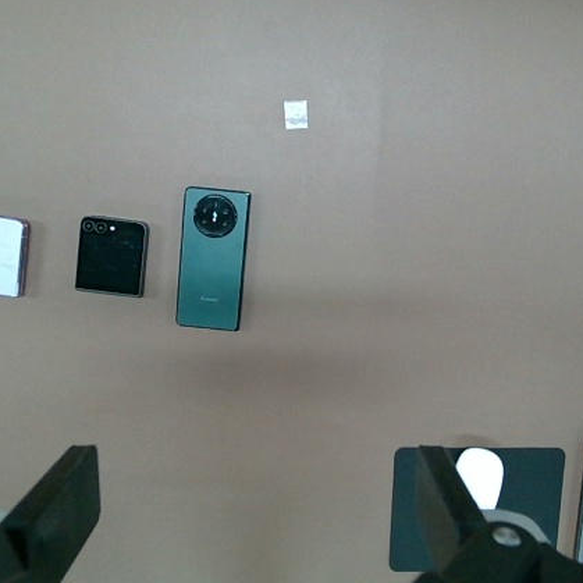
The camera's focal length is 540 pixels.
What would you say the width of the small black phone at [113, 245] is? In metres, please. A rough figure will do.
The physical width of the small black phone at [113, 245] comes out to 0.07 metres.
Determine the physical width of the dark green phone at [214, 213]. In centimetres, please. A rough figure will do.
The real width of the dark green phone at [214, 213] is roughly 7 centimetres.
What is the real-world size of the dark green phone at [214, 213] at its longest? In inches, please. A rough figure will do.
In real life, the dark green phone at [214, 213] is about 6 inches long.
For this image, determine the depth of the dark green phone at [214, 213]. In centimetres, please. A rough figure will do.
The distance from the camera to the dark green phone at [214, 213] is 58 centimetres.
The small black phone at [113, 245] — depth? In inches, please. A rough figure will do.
The distance from the camera to the small black phone at [113, 245] is 23 inches.
